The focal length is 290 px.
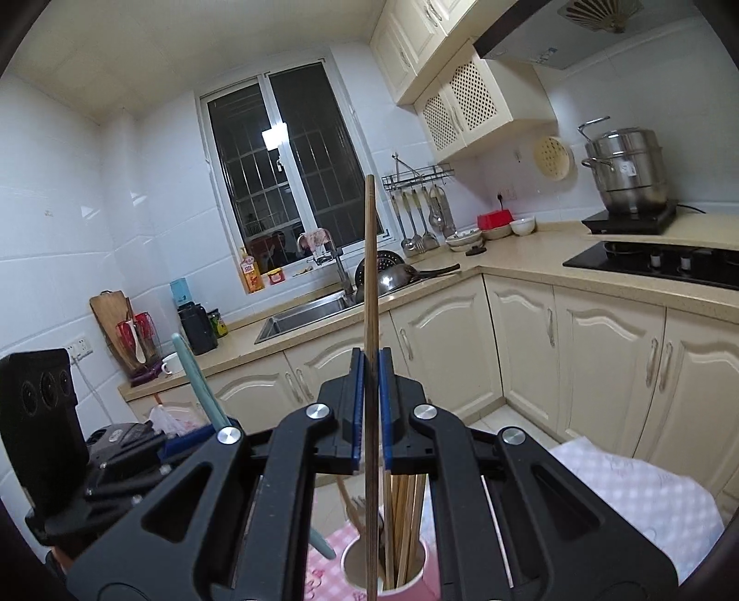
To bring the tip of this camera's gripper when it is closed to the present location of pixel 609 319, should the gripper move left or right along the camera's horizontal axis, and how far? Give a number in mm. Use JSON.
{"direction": "right", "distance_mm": 623}

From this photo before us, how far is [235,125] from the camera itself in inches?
56.20

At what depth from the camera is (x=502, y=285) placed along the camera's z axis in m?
1.024

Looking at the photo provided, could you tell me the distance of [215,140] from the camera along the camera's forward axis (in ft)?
4.633

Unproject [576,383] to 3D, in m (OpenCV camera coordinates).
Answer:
(0.683, 0.329, 0.736)

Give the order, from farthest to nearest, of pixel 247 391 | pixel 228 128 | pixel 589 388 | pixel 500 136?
pixel 228 128 → pixel 500 136 → pixel 247 391 → pixel 589 388

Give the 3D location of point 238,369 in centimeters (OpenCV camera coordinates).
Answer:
(-51.4, 32.4, 97.3)

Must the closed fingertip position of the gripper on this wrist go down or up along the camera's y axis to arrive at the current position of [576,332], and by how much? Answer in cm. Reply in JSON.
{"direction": "down", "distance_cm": 10.9}

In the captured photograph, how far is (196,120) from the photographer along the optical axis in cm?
127.4

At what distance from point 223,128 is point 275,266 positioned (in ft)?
3.148

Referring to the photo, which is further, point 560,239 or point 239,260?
point 239,260

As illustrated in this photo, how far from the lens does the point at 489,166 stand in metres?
1.573

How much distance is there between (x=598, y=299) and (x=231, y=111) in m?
2.054

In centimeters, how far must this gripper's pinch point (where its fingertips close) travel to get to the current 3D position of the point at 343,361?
97.1

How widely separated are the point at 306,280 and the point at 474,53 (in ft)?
4.738

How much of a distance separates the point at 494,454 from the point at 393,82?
6.108ft

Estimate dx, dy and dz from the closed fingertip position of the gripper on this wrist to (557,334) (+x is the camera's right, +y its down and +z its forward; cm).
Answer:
(60.9, 12.7, 65.9)

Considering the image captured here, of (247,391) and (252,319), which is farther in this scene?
(252,319)

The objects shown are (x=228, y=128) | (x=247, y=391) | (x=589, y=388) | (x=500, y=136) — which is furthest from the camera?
(x=228, y=128)

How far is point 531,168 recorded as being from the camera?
4.127 feet

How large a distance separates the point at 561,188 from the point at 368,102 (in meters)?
1.214

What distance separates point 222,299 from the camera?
143.9 cm

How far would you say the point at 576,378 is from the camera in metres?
0.733

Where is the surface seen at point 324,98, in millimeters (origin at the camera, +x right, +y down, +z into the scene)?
(-307, -1175, 1512)

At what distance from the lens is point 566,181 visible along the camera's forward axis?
107.1 centimetres

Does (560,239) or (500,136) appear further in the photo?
(500,136)

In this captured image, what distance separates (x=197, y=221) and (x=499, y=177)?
1.787 m
